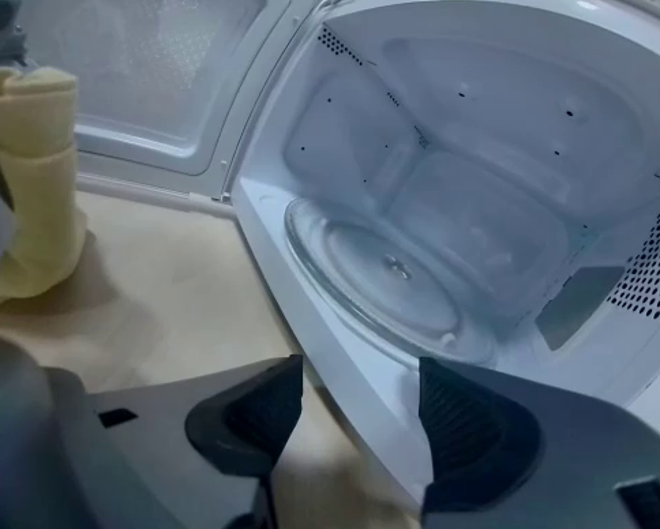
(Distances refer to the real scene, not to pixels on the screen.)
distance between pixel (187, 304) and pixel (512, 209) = 38 cm.
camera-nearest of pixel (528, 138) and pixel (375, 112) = Pixel (528, 138).
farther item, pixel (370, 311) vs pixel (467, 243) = Pixel (467, 243).
